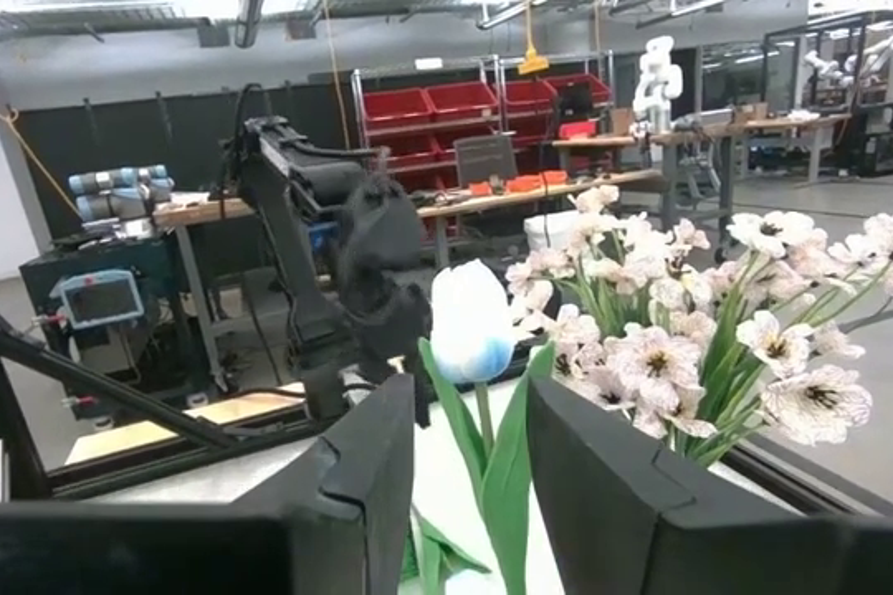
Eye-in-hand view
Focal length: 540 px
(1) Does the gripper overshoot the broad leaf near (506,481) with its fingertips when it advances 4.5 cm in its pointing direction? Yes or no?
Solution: No.
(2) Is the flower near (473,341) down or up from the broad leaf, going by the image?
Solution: Up.
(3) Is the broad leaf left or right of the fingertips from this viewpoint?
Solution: Right.
